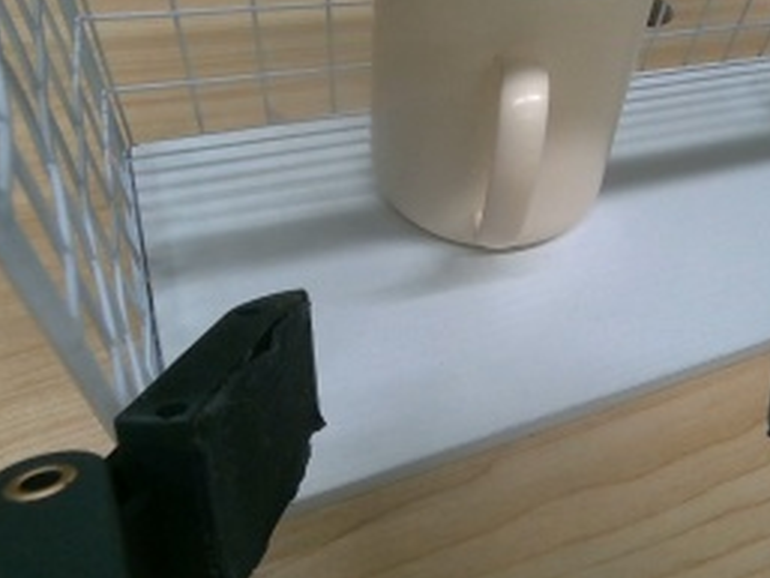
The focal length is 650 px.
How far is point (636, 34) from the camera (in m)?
0.183
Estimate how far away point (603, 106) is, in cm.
19.2
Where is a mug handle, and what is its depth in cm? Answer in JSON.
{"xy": [525, 79], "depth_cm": 15.2}
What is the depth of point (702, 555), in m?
0.181
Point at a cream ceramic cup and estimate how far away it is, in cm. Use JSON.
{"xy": [513, 13], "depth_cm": 16.0}
